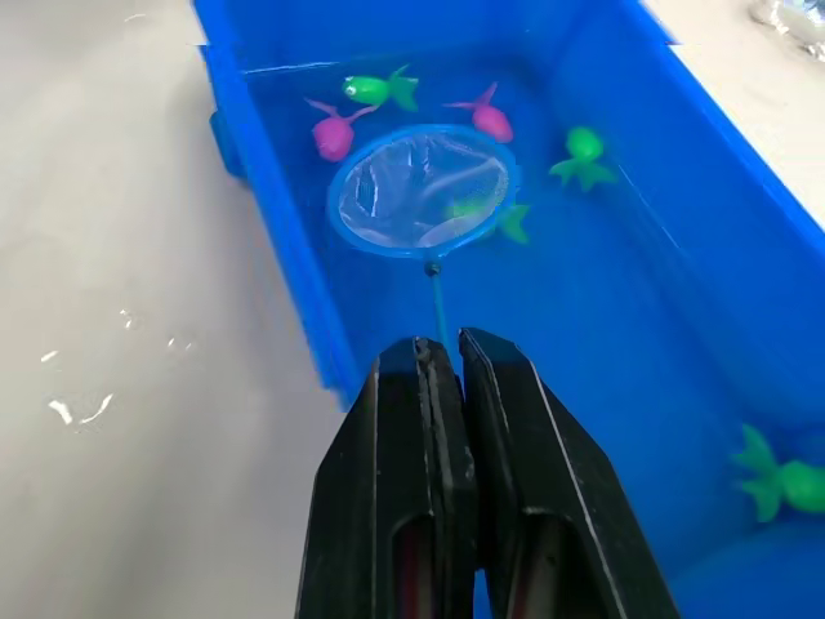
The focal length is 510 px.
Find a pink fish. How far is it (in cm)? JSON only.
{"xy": [333, 134], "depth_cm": 22.7}
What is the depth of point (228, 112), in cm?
18.4
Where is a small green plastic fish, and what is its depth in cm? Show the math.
Location: (585, 147)
Edges: (567, 136), (588, 190)
Apparent span = √((588 − 567)² + (190 − 136)²) = 58 px
True span ≈ 3.1 cm
Depth = focal length × true span / apparent span = 510 × 3.1 / 58 = 27.3 cm
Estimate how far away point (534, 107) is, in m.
0.271
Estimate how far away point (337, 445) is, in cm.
6.7
